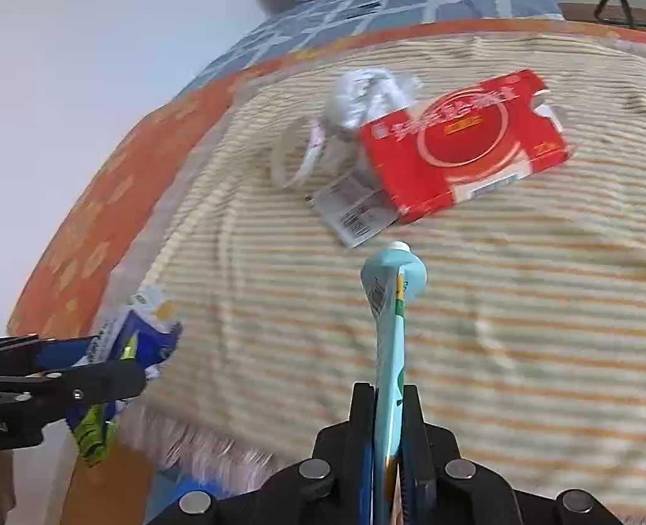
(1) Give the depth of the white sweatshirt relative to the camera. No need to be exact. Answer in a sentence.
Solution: I can't see the white sweatshirt here.
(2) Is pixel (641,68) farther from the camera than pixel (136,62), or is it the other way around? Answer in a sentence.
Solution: Between pixel (641,68) and pixel (136,62), the greater distance from the camera belongs to pixel (136,62).
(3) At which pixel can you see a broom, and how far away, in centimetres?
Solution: I can't find the broom in this picture.
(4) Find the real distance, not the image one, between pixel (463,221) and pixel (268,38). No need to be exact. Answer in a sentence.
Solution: distance from pixel (463,221) to pixel (268,38) is roughly 94 centimeters
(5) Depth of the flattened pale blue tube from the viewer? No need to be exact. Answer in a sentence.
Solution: The depth of the flattened pale blue tube is 10 centimeters.
